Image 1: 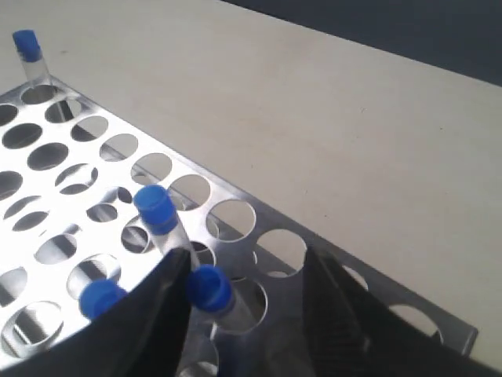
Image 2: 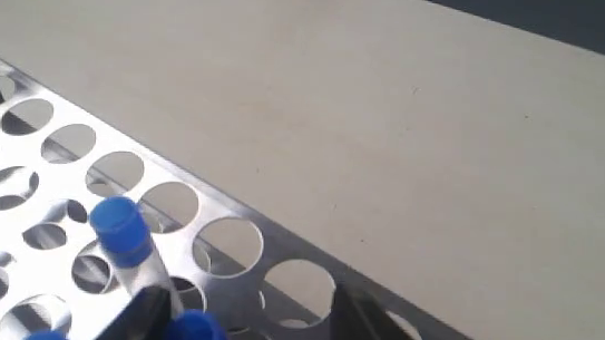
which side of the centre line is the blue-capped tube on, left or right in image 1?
left

